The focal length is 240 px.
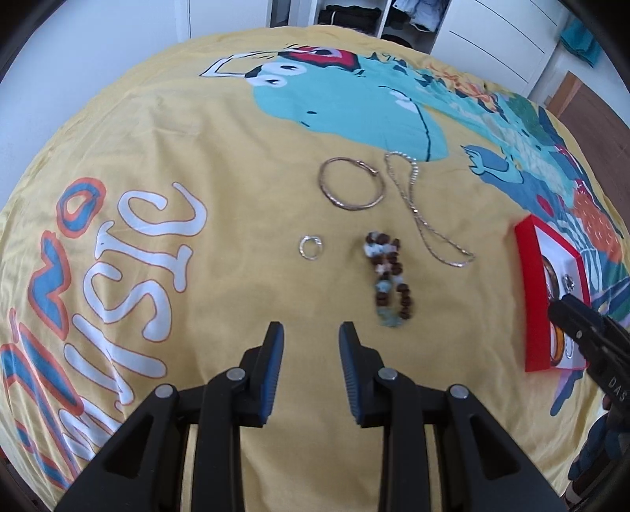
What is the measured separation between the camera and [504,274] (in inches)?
8.63

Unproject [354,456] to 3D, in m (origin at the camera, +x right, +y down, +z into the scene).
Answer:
(0.031, 0.140, 0.134)

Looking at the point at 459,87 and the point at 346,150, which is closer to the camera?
the point at 346,150

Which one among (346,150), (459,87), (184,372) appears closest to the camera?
(184,372)

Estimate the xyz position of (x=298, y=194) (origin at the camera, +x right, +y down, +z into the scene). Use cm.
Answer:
(-1.3, -6.8, 22.5)

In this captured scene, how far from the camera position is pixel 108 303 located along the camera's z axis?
143 mm

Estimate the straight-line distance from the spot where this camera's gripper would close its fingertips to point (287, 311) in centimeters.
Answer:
5.2

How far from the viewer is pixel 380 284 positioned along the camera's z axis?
19.4 centimetres

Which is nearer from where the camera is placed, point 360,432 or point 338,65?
point 360,432

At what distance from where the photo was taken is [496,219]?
9.87 inches

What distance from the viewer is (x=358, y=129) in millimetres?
279

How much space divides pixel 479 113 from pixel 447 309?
23.49 inches

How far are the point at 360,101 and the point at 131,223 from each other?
1.192 ft

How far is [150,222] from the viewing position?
183 millimetres

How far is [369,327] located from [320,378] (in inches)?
2.19

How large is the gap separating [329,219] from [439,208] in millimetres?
132

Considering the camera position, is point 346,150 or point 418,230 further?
point 346,150

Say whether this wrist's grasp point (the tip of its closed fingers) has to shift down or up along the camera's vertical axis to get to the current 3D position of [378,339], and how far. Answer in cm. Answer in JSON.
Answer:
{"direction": "down", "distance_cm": 2.4}

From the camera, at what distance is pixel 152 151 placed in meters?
0.215

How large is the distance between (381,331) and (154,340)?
0.172 meters

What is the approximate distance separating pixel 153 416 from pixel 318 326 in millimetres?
138

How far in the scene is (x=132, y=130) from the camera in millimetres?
234

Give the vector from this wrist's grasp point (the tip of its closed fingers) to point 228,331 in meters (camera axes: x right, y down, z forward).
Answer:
(-0.060, 0.014, 0.035)

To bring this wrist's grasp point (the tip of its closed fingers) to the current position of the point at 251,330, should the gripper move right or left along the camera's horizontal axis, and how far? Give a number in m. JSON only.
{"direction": "left", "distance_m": 0.044}

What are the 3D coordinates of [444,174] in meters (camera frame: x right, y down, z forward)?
(0.173, -0.118, 0.266)

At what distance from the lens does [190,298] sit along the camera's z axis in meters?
0.169

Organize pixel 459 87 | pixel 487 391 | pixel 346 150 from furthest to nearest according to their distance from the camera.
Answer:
1. pixel 459 87
2. pixel 346 150
3. pixel 487 391
